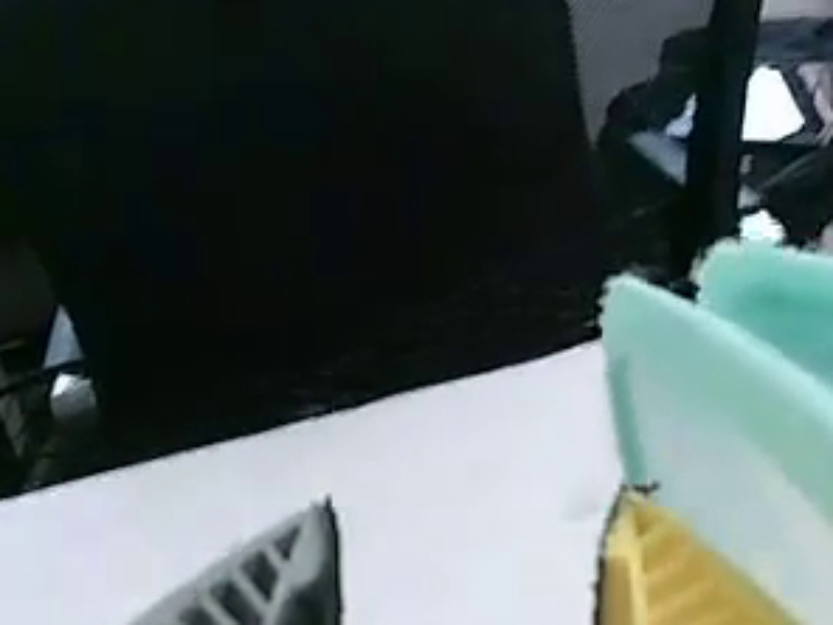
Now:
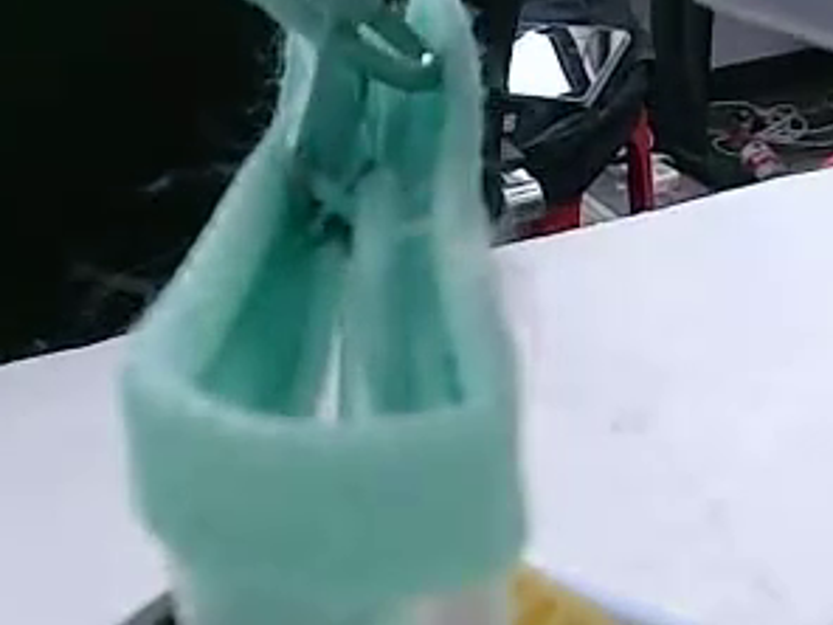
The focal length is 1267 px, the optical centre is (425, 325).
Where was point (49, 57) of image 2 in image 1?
[309, 136]
